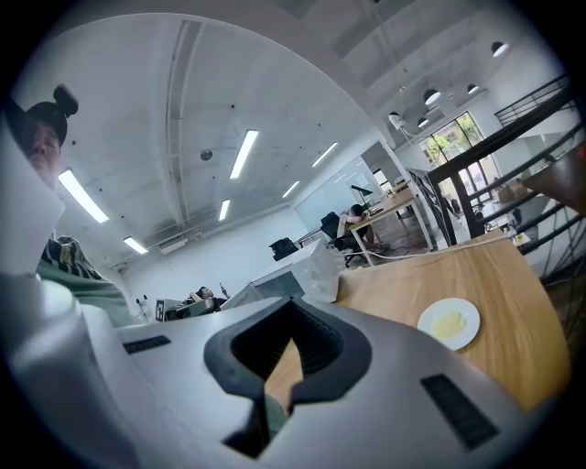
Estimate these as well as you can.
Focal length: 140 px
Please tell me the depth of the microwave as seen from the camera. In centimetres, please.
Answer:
61 cm
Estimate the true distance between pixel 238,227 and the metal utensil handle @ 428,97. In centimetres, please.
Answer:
I can't answer that: there isn't a metal utensil handle in the photo.
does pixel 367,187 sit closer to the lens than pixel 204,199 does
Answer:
no
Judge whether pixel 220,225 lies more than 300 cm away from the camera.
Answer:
yes
